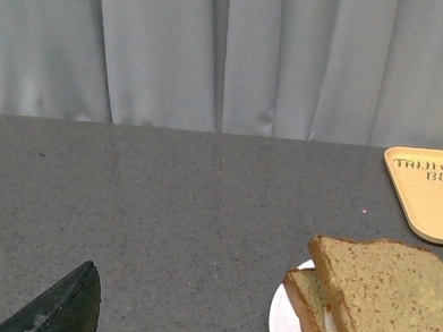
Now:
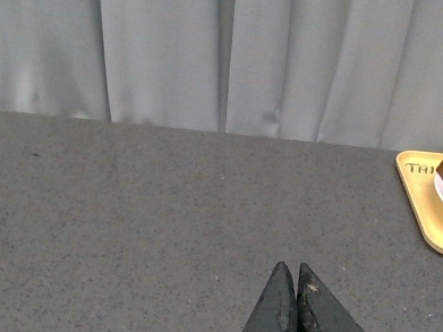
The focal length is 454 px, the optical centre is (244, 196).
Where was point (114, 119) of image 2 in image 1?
[116, 121]
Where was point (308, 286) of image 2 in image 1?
on the gripper
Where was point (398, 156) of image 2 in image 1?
[386, 153]
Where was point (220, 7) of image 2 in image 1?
[215, 13]
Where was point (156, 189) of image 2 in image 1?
[157, 185]
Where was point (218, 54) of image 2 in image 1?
[213, 58]
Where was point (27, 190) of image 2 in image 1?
[35, 187]
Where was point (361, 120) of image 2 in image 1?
[351, 118]
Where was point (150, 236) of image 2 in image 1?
[151, 227]
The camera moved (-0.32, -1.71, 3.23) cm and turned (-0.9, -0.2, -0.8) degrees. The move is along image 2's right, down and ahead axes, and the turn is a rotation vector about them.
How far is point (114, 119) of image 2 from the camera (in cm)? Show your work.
In image 1: (116, 121)
Lens distortion: small
Corrected for the turn = (116, 121) rotated by (0.9, 0.2, 0.8) degrees = (118, 112)
Parallax in y = 112 - 119 = -7 px, too small to triangulate
Depth by eye ≈ 73.2 cm
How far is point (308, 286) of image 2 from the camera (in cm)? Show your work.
In image 1: it moves with the camera, so can't triangulate
Depth by eye ≈ 8.9 cm
